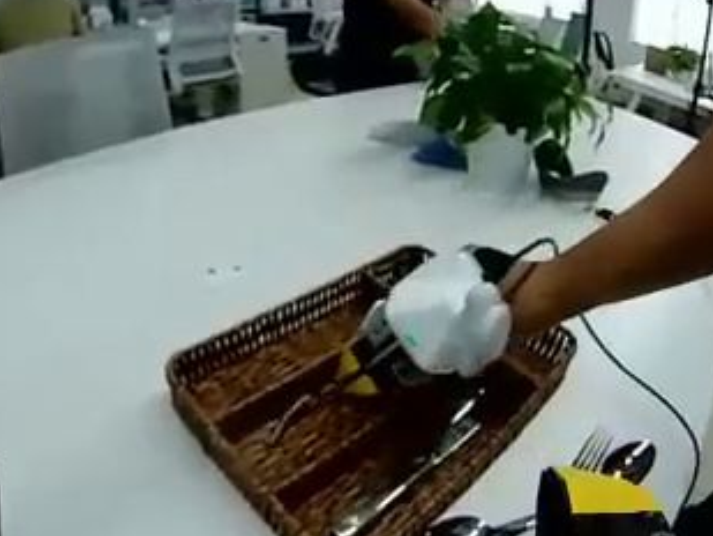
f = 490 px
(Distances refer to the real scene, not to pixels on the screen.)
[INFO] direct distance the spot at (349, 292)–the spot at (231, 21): 263.0 centimeters
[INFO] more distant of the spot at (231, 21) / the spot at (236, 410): The spot at (231, 21)
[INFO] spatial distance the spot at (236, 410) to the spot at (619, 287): 31.7 centimeters
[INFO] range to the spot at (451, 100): 84.9 centimeters
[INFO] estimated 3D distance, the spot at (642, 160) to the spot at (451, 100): 75.1 centimeters
